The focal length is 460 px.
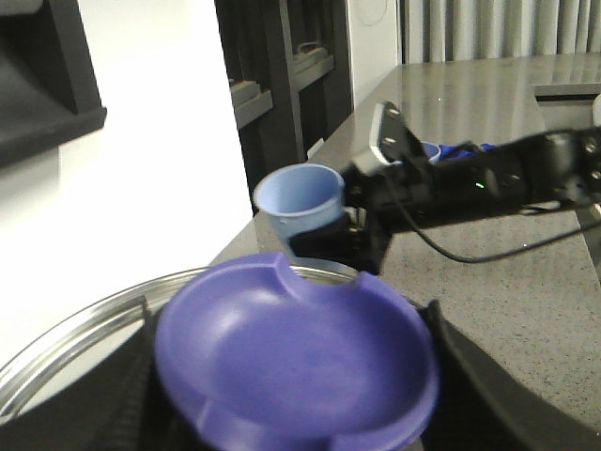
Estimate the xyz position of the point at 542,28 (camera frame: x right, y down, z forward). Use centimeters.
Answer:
(115.7, -85.2, 224.1)

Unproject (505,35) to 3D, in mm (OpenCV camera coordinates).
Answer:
(1026, -858, 2343)

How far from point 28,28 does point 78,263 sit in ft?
0.836

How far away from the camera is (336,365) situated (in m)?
0.094

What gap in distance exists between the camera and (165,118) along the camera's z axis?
0.680m

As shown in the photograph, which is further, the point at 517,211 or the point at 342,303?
the point at 517,211

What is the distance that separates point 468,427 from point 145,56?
647mm

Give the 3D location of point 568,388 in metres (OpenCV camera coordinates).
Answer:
(0.284, 0.193, 0.496)

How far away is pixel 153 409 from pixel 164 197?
62.9 centimetres

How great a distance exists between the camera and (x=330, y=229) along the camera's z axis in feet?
1.430

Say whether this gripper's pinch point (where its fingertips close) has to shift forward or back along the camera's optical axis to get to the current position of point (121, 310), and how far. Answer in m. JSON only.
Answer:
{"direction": "forward", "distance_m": 0.061}

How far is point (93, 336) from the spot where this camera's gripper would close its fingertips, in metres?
0.094

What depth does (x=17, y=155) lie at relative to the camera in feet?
1.299

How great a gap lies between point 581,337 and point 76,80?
626 millimetres

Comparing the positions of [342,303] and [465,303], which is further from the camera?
[465,303]

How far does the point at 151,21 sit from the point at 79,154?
0.227 metres

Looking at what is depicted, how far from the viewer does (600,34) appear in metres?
2.106

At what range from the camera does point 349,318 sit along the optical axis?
0.104 m

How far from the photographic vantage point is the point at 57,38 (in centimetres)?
41.8

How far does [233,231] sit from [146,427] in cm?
81.7

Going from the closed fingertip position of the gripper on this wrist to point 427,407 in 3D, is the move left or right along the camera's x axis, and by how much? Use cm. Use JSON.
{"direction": "right", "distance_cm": 2.3}

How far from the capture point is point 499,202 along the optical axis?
0.380 meters

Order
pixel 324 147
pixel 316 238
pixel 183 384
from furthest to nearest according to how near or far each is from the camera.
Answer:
1. pixel 324 147
2. pixel 316 238
3. pixel 183 384

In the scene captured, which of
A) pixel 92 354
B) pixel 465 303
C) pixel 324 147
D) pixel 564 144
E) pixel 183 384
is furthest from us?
pixel 324 147

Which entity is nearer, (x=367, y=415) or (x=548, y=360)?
(x=367, y=415)

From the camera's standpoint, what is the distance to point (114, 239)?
0.590m

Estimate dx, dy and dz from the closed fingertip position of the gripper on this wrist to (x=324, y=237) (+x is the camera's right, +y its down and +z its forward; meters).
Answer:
(0.023, -0.004, 0.322)
